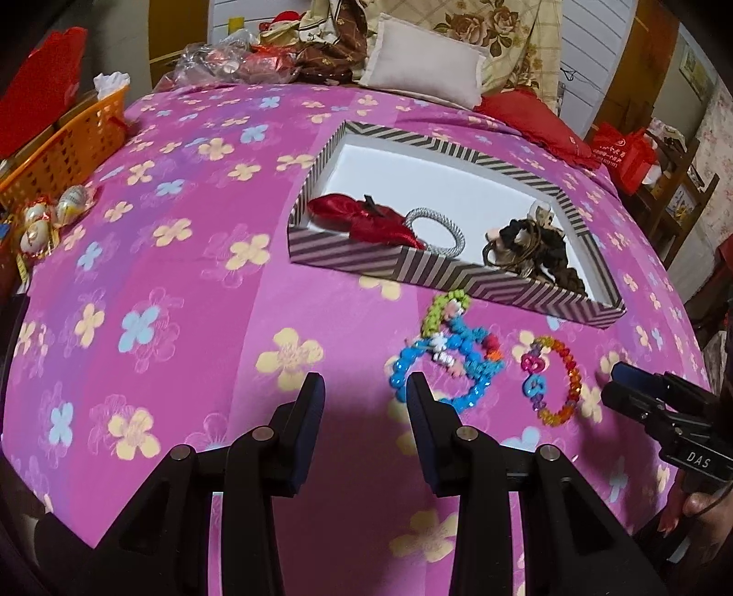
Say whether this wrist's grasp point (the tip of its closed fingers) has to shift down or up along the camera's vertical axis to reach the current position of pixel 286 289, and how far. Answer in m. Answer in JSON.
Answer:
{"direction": "up", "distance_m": 0.048}

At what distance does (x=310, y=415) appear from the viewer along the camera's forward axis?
0.090m

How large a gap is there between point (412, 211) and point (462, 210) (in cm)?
6.8

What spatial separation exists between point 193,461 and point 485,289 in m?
0.204

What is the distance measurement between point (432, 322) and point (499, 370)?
0.056 m

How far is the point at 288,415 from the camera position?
0.087 meters

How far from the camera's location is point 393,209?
0.786 feet

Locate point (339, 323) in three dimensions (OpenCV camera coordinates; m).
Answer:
(-0.018, 0.010, 0.183)

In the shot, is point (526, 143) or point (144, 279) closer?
point (144, 279)

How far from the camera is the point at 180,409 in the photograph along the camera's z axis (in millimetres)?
133

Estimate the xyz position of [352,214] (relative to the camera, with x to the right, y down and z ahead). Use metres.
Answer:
(-0.012, -0.073, 0.210)

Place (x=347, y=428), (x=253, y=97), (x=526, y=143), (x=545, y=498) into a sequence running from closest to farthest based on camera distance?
(x=545, y=498)
(x=347, y=428)
(x=253, y=97)
(x=526, y=143)

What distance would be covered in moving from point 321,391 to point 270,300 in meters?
0.097

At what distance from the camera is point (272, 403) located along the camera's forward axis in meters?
0.147

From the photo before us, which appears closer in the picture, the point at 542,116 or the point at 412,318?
the point at 412,318

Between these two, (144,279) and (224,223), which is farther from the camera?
(224,223)

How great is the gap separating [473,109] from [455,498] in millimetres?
962

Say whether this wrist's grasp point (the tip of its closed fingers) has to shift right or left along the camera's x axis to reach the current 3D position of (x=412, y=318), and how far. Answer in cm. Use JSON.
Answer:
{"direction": "right", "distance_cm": 3.2}

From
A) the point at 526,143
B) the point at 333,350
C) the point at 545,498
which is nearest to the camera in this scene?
the point at 545,498

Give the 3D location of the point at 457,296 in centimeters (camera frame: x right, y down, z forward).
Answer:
(6.6, -0.9, 19.8)

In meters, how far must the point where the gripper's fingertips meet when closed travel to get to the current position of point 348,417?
0.035

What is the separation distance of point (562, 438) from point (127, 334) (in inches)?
12.91

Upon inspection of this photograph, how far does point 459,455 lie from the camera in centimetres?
7.0

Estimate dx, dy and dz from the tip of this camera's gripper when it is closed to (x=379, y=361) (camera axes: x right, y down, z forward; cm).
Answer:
(0.8, -0.2, 4.2)

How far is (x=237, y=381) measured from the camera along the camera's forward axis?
0.150 metres

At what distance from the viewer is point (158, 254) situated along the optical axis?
191 millimetres

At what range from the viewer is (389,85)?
665 mm
